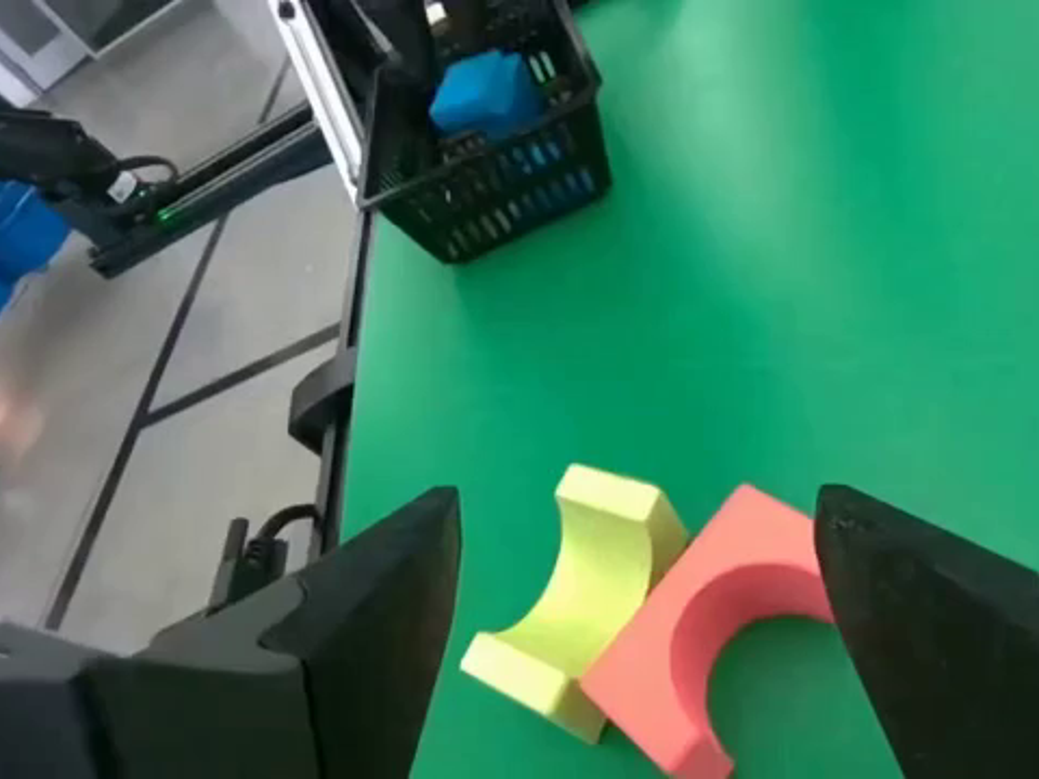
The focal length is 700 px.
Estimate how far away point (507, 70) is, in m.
0.35
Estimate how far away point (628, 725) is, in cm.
14.3
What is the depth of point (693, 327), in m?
0.25
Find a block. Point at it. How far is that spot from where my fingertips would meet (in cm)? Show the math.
Where the fingertips would meet: pixel (636, 509), depth ≈ 10.9 cm
Block: pixel (624, 537), depth ≈ 18.0 cm
Ahead = object depth − fingertip depth = 18.0 − 10.9 = 7.1 cm
Right of the fingertips ≈ 0.4 cm
Down from the fingertips ≈ 2.0 cm
Straight-line distance = √(ahead² + right² + down²) = √(7.1² + 0.4² + 2.0²) = 7.4 cm
